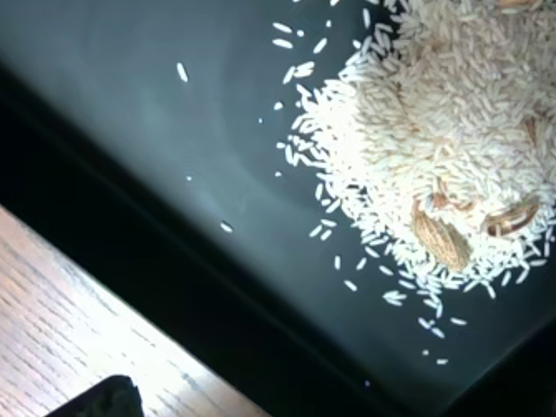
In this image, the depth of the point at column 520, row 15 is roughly 7 inches.
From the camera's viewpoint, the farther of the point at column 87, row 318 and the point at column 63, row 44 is the point at column 87, row 318.
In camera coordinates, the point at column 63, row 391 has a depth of 10 inches.
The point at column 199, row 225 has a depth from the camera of 8 inches.
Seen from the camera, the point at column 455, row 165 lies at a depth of 7 inches.
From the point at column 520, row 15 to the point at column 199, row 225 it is 5 inches.
